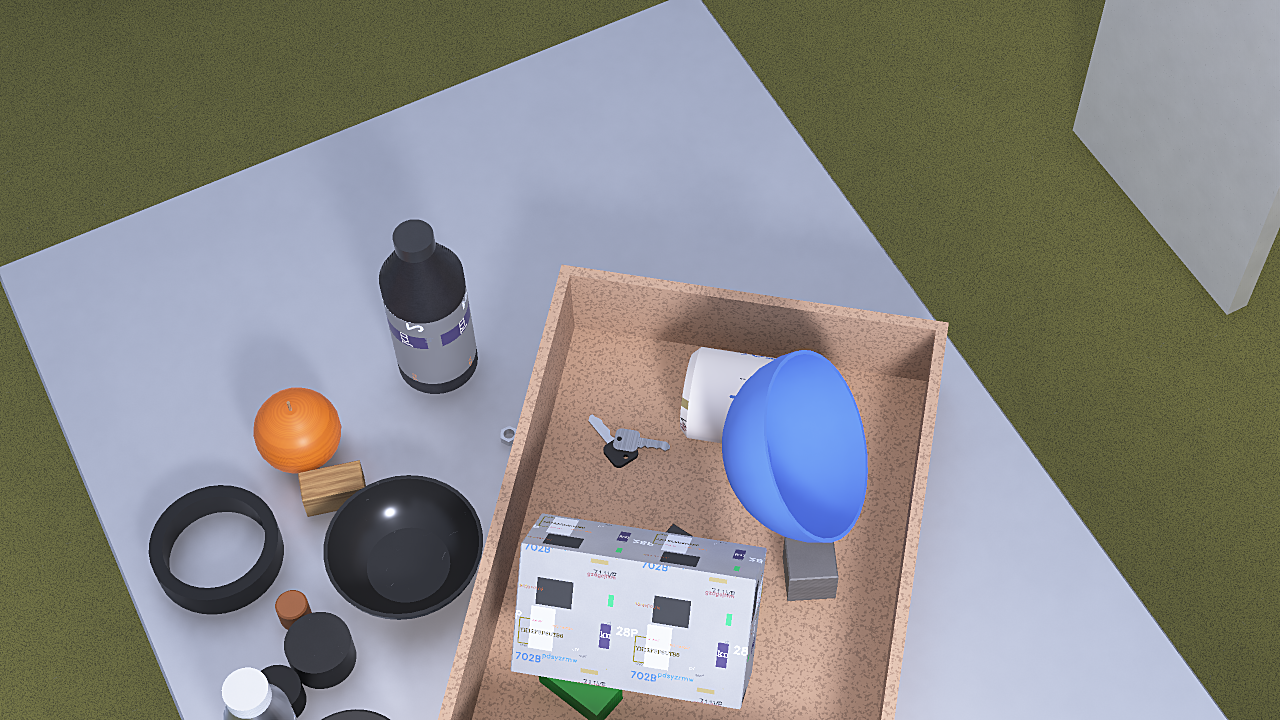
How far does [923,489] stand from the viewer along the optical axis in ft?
4.56

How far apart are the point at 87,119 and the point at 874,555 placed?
72.06 inches

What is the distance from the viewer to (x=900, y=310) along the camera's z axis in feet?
5.14

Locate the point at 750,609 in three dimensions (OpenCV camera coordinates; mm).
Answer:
(73, 166, 1290)

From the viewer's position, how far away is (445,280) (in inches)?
56.46

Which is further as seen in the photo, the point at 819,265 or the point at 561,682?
the point at 819,265

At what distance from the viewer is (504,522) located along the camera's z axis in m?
1.39

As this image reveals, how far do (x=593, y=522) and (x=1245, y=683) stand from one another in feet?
4.26

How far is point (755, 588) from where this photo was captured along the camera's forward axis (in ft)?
4.23

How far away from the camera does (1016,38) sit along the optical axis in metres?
2.94

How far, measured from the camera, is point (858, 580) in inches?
56.38

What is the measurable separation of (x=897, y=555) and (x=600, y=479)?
0.759ft

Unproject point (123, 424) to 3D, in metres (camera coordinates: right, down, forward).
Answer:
(-0.405, 0.051, 1.523)

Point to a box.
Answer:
(637, 610)

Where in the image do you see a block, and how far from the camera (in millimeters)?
(330, 487), 1458 millimeters

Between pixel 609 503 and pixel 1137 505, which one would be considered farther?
pixel 1137 505

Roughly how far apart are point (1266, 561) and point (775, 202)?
1.14 meters

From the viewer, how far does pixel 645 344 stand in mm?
1550

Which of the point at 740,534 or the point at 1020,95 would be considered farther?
the point at 1020,95
